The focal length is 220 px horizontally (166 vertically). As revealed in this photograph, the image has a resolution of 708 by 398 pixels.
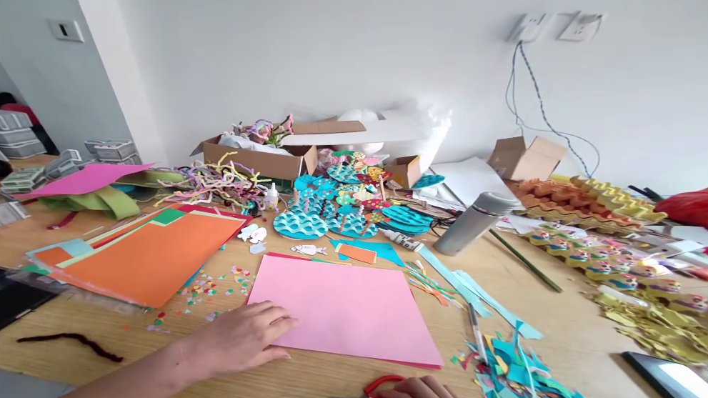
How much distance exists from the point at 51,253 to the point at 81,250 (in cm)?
4.5

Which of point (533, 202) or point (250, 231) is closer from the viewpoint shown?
point (250, 231)

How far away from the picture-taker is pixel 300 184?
0.64 m

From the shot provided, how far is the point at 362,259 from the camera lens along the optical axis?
0.51 metres

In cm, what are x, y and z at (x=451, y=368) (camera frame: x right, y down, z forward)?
(13.5, 31.6, 32.6)

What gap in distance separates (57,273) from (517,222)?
1204 millimetres

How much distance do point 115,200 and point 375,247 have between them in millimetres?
635

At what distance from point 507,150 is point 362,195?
0.83 metres

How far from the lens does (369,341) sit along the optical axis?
0.32 metres

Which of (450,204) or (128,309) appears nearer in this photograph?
(128,309)

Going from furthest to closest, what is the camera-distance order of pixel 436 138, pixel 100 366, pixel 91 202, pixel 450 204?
pixel 436 138, pixel 450 204, pixel 91 202, pixel 100 366

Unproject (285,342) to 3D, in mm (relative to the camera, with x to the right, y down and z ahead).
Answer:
(-92, 270, 275)

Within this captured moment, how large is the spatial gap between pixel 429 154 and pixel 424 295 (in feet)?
2.81

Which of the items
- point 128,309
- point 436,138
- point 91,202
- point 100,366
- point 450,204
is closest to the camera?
point 100,366

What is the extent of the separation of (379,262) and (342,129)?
67.7cm

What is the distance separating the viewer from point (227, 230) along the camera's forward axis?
0.46m

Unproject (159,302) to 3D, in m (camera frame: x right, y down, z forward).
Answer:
(-0.291, 0.208, 0.255)

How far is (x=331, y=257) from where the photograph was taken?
1.600ft

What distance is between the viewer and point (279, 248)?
46.7 centimetres

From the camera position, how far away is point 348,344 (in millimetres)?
304

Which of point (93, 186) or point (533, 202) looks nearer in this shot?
point (93, 186)

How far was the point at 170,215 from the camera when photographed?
0.47 m

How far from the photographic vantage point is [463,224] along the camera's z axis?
585mm
